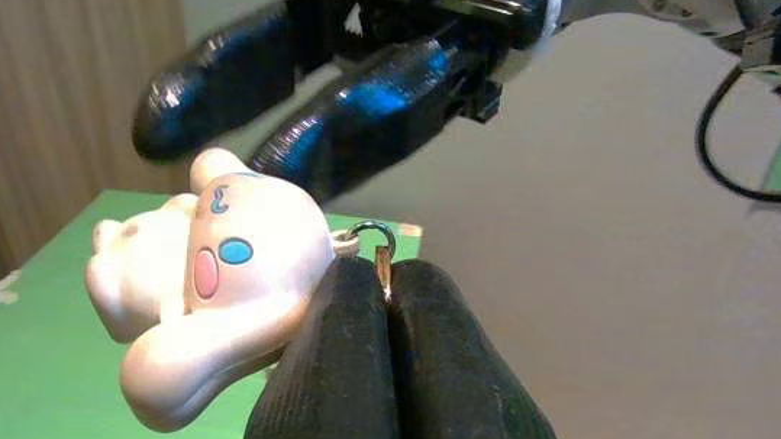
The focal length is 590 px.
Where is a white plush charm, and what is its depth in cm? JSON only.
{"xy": [205, 278], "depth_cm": 10.2}
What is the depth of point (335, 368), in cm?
6.4
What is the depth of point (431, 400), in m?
0.062
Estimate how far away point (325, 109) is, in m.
0.127
